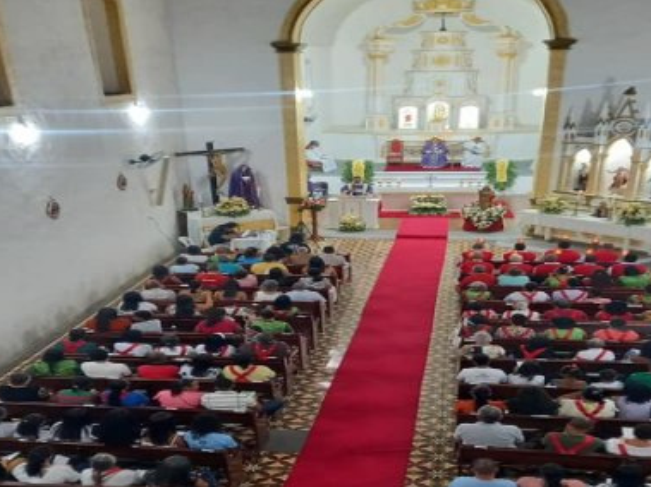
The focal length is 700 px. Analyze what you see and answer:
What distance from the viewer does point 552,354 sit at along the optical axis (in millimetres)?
8590

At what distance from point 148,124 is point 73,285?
4.47 m

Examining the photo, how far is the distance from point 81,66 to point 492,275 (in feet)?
25.7

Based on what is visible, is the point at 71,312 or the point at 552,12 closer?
the point at 71,312

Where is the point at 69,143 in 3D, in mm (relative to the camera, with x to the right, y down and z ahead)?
(-4257, -1652, 11772)

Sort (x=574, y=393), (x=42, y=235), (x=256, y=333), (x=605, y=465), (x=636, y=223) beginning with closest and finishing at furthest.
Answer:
(x=605, y=465) < (x=574, y=393) < (x=256, y=333) < (x=42, y=235) < (x=636, y=223)

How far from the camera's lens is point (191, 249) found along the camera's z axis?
13.5 metres

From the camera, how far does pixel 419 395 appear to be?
8885 mm

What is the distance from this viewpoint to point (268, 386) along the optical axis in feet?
25.7

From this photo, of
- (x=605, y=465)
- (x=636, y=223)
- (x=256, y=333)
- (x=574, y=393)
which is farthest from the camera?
(x=636, y=223)

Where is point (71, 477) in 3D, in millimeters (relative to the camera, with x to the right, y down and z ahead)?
(-2307, 2129, 6175)

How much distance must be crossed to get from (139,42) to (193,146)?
300 cm

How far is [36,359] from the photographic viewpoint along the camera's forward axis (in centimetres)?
1043

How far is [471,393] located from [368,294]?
17.0ft

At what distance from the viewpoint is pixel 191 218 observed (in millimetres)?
15923

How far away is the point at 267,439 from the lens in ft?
25.4

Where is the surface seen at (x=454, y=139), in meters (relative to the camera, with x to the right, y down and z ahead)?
(4.70, -3.74, 25.82)

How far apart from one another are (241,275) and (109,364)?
3869 mm

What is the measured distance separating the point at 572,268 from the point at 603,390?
4642 mm

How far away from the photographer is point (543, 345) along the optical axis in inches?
339

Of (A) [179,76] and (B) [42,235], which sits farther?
(A) [179,76]

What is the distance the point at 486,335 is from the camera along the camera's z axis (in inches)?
346

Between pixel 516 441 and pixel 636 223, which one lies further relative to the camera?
pixel 636 223
